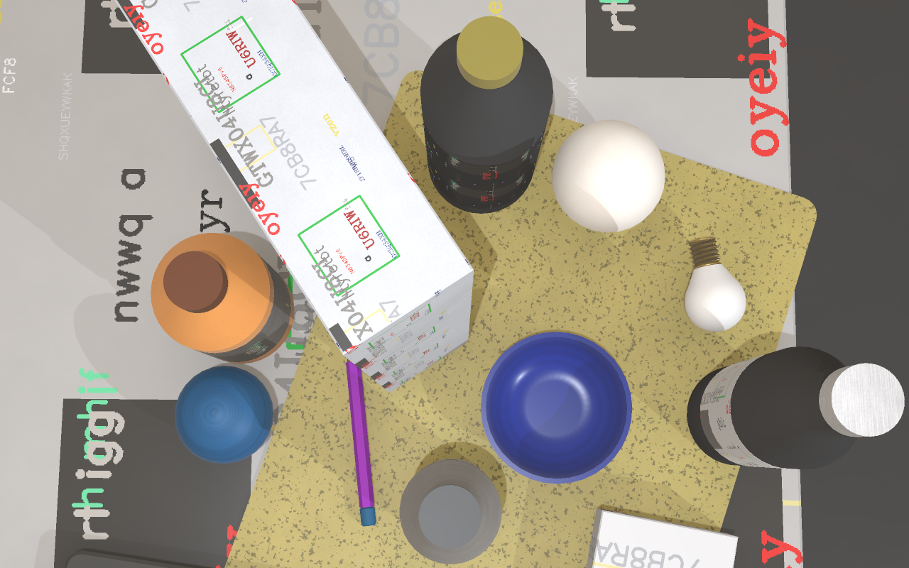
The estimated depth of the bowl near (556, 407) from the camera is 70.7 cm.
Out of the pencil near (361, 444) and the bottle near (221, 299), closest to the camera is the bottle.
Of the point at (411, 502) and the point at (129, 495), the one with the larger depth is the point at (129, 495).
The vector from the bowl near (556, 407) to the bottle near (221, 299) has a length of 22.1 cm.
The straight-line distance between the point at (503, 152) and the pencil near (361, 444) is 21.5 cm.
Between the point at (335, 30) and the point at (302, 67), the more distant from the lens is the point at (335, 30).
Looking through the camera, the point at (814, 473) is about 149.2 cm away.
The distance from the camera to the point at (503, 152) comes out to 58.3 cm.
